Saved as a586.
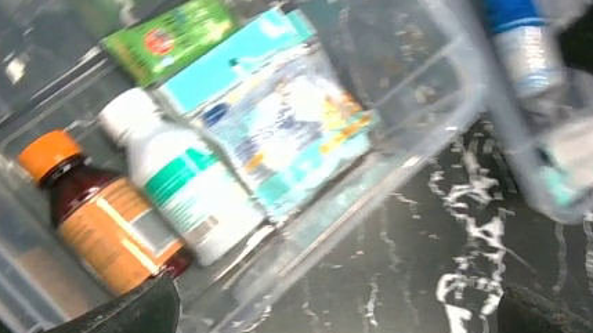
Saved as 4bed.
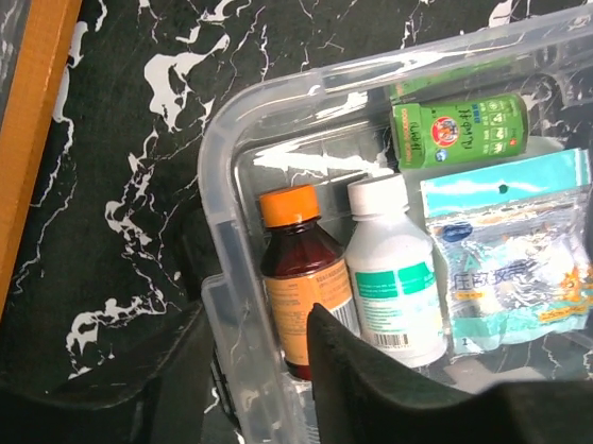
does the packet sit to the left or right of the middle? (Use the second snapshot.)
right

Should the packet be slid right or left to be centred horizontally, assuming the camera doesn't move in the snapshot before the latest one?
right

